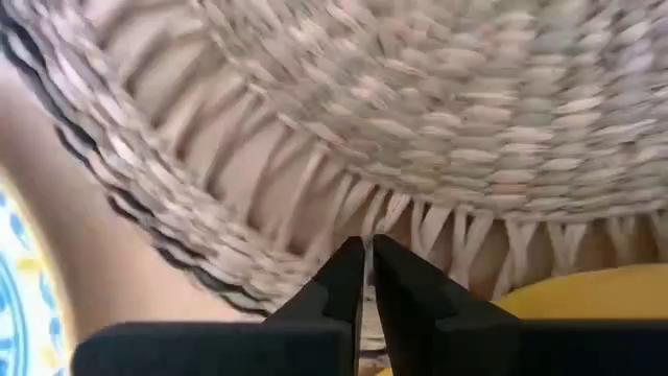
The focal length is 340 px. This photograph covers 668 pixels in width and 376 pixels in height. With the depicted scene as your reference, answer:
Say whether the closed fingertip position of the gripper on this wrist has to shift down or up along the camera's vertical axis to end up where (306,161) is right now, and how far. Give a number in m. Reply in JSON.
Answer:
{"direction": "up", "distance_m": 0.029}

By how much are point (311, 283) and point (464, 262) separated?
68 mm

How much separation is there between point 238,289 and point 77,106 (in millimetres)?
84

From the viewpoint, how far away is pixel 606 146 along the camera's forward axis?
107mm

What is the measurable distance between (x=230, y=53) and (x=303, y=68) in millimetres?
25

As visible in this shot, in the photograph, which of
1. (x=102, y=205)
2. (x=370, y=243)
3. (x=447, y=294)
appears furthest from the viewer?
(x=102, y=205)

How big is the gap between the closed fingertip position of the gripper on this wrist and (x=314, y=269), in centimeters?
2.2

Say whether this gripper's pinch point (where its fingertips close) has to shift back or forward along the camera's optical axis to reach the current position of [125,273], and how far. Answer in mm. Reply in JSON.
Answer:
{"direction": "forward", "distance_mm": 24}

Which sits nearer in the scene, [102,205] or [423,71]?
[423,71]

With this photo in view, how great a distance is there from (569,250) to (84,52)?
17.7 cm

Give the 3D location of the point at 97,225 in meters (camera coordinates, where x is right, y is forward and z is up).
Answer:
(-0.093, 0.130, -0.013)

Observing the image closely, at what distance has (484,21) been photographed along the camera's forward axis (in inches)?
4.04

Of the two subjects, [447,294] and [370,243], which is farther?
[370,243]

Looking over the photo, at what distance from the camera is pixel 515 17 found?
101 millimetres

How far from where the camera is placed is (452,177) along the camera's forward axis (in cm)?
11.5

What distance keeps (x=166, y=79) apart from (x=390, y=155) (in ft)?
0.26

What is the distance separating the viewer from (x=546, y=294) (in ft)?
0.37

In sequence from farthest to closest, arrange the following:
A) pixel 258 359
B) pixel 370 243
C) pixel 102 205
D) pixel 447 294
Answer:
pixel 102 205 > pixel 370 243 > pixel 447 294 > pixel 258 359

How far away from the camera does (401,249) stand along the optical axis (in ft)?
0.30

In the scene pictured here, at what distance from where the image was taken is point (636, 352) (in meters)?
0.04

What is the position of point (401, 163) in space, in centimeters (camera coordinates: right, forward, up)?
(2.2, 11.5, 1.0)

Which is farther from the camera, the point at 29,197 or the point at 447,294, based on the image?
the point at 29,197

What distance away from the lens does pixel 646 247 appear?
112 millimetres

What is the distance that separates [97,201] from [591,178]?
0.18 meters

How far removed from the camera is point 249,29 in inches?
4.22

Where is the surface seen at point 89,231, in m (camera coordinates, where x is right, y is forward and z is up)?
(-0.096, 0.130, -0.015)

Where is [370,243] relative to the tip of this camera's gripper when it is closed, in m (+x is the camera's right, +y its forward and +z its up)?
(0.000, -0.004, 0.003)
